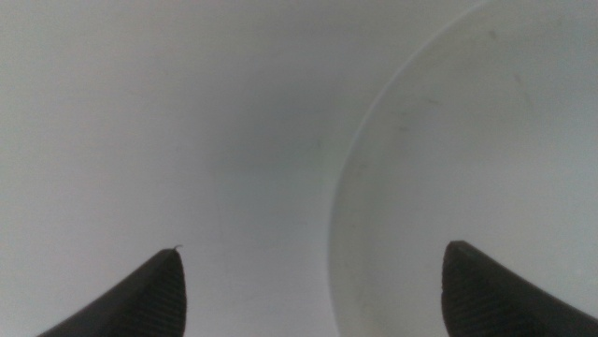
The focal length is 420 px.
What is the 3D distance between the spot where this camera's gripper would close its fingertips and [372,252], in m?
0.044

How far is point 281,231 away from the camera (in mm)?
154

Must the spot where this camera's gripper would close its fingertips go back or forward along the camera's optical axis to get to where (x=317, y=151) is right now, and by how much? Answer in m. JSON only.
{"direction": "forward", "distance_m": 0.031}

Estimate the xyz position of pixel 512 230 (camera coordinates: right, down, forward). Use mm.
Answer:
(78, 23, 159)

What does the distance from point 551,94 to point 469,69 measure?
0.032 meters

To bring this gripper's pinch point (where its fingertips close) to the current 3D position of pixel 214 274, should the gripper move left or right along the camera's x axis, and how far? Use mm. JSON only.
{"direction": "left", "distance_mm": 36}

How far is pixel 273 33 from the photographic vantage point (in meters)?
0.144

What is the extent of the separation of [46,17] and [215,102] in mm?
60

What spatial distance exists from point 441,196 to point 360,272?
41 mm

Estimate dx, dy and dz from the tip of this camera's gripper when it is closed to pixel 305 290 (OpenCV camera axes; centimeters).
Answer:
(-0.3, 1.6, 3.9)

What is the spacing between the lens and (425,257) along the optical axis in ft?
0.521

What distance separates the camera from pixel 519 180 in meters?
0.156

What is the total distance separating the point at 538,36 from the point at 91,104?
156mm

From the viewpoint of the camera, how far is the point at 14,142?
0.472 feet

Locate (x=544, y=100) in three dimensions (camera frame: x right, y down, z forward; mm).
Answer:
(86, -25, 152)

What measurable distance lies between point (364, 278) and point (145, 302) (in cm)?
8.8

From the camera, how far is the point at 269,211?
0.153 meters

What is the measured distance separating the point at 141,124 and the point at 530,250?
14.9 cm

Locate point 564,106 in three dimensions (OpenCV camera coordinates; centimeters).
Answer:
(9.4, -2.3, 15.3)

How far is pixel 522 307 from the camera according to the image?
0.081 metres

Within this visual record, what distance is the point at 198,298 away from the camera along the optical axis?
156 millimetres

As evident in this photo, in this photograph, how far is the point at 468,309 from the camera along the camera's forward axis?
0.102 metres
